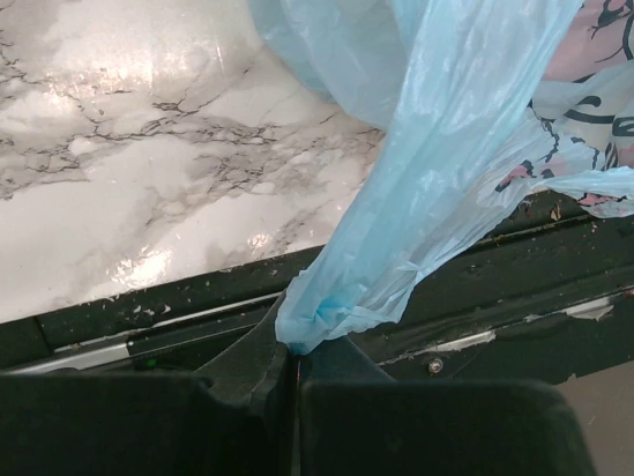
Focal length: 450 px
Report the depth value at the spot at x=133, y=296.
A: 150 millimeters
B: 564 millimeters
C: 1095 millimeters
D: 291 millimeters

D

From the spot at x=133, y=296, how far is the spot at x=49, y=339?
A: 28 millimeters
B: 60 millimeters

B

Okay, the spot at x=498, y=260 versus the spot at x=139, y=196: which one's closer to the camera?
A: the spot at x=498, y=260
B: the spot at x=139, y=196

B

What's the spatial distance between the spot at x=498, y=260 and the spot at x=139, y=196?
A: 406 millimeters
B: 242 millimeters
C: 1142 millimeters
D: 681 millimeters

B

What's the depth of the spot at x=246, y=273 in this frame?
A: 522 millimeters
B: 297 millimeters

B

